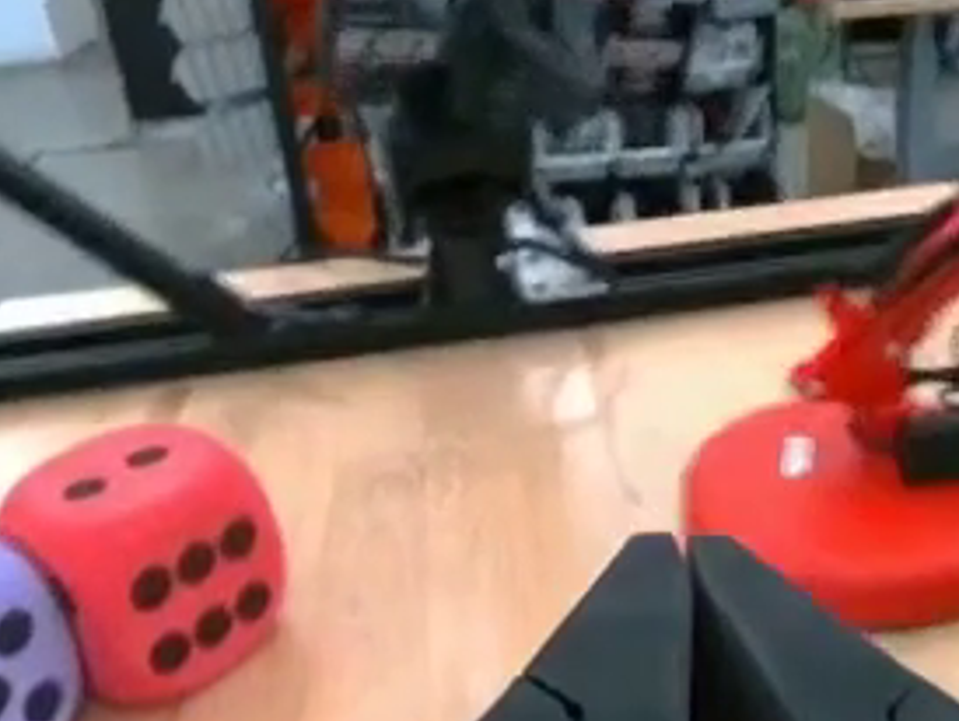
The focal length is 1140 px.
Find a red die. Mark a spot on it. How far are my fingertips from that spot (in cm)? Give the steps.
Where the fingertips would meet: at (681, 578), depth ≈ 10.9 cm
Red die: at (134, 516), depth ≈ 40.2 cm
Ahead = object depth - fingertip depth = 40.2 - 10.9 = 29.3 cm
Right of the fingertips ≈ -16.6 cm
Down from the fingertips ≈ 2.8 cm
Straight-line distance = sqrt(ahead^2 + right^2 + down^2) = sqrt(29.3^2 + (-16.6)^2 + 2.8^2) = 33.8 cm
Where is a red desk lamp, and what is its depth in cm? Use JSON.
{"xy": [897, 544], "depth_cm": 43.4}
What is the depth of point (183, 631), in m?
0.416
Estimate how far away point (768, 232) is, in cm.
76.9
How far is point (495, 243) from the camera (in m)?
0.691
